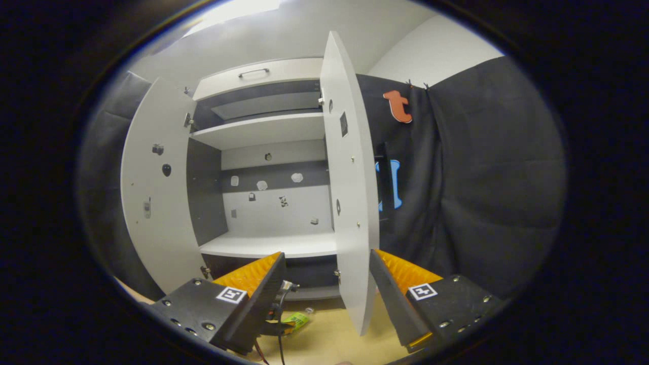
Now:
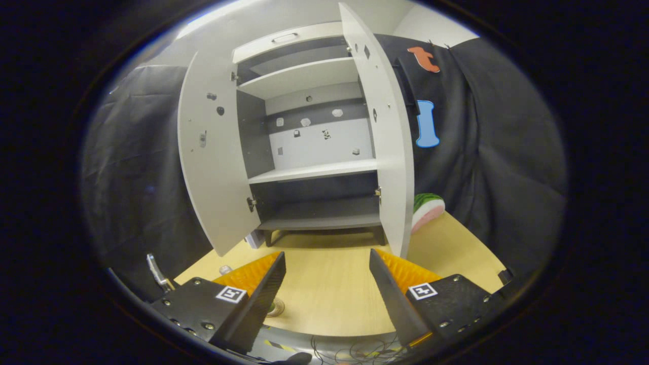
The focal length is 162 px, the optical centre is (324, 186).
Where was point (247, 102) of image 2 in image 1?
[201, 154]
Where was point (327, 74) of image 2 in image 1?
[291, 132]
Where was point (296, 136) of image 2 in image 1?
[251, 200]
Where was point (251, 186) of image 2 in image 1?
[203, 256]
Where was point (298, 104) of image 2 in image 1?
[256, 162]
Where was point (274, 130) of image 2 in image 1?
[228, 189]
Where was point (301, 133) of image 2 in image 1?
[256, 197]
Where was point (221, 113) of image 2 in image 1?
[167, 174]
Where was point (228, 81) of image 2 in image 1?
[181, 127]
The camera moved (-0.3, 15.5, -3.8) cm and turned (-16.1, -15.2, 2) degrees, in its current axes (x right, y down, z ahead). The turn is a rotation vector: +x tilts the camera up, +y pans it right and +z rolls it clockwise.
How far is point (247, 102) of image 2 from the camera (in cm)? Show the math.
Match in image 1: (201, 154)
Lens distortion: too large to triangulate
Depth ~ 56.6 cm
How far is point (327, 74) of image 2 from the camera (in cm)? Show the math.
Match in image 1: (291, 132)
Lens distortion: too large to triangulate
Depth ~ 52.7 cm
